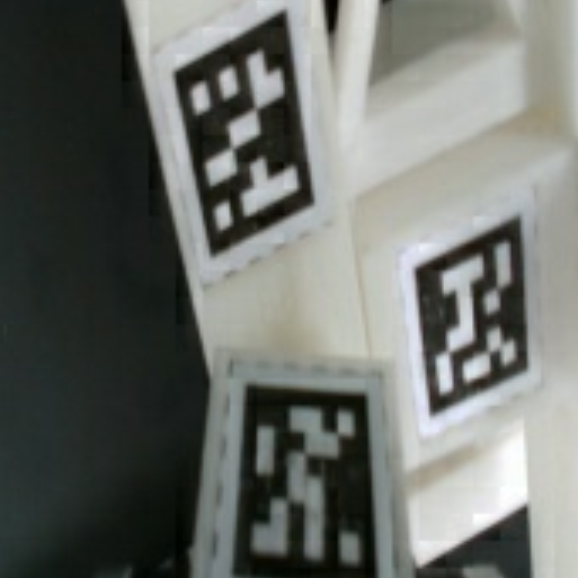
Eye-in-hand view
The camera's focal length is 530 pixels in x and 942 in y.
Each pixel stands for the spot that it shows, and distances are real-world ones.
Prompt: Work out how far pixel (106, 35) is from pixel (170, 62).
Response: 0.103 m

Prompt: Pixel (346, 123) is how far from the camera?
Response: 0.100 m

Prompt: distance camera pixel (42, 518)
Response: 0.227 m

